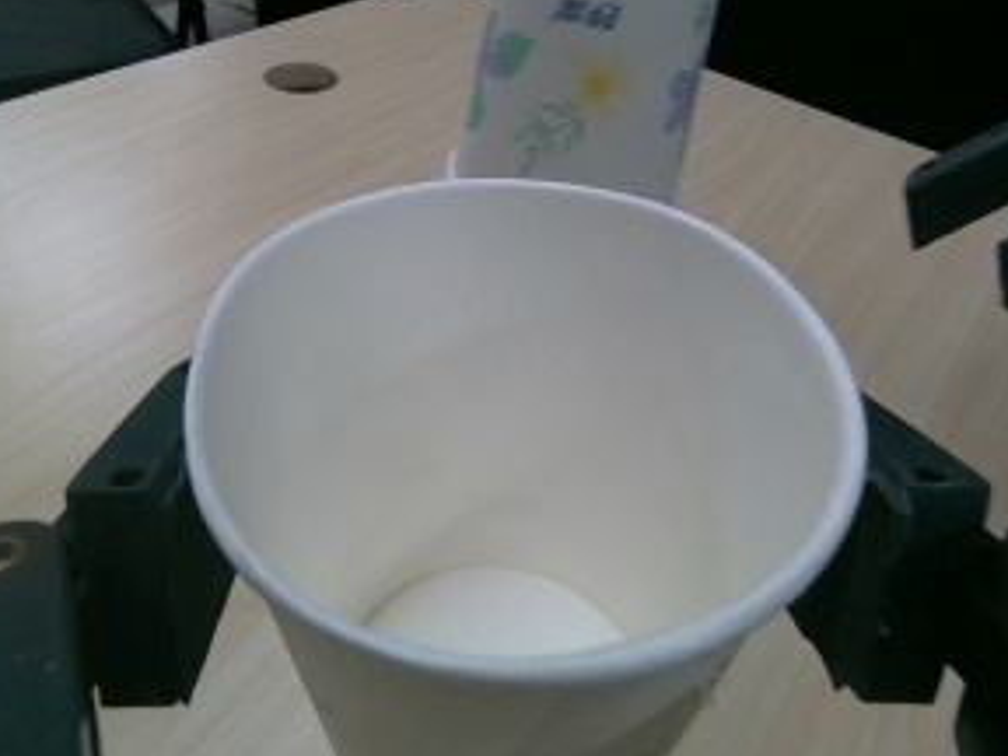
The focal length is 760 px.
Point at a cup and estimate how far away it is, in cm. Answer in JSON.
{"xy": [516, 453], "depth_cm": 11.4}
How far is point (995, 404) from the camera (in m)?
0.326
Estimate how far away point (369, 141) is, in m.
0.450
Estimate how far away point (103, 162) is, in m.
0.409
